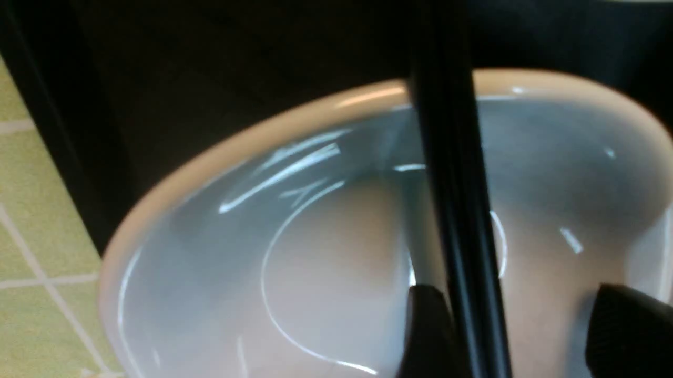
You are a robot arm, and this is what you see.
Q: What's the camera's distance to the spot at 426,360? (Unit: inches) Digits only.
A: 3.3
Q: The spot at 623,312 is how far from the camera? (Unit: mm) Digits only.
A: 96
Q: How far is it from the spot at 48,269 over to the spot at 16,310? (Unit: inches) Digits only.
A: 0.9
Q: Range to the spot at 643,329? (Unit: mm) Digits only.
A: 90
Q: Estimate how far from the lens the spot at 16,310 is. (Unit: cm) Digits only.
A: 15.7
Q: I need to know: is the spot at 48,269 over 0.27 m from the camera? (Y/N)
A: N
